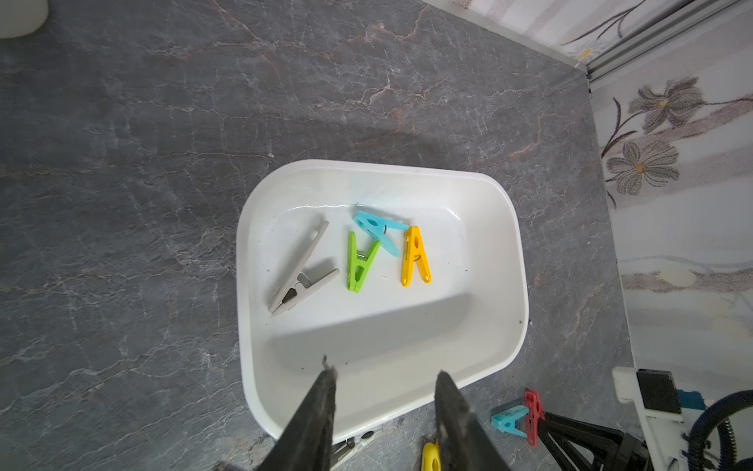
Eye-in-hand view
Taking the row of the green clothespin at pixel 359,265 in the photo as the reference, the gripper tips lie below it.
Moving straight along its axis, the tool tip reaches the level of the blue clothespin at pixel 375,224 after 156 millimetres.
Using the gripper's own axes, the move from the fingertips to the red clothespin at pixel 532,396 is 188 millimetres to the right, 232 millimetres down and 145 millimetres forward.
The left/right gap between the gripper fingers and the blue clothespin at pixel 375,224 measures 6 millimetres to the left.
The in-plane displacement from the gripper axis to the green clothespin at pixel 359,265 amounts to 20 millimetres to the left and 43 millimetres down.
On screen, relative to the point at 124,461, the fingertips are higher.
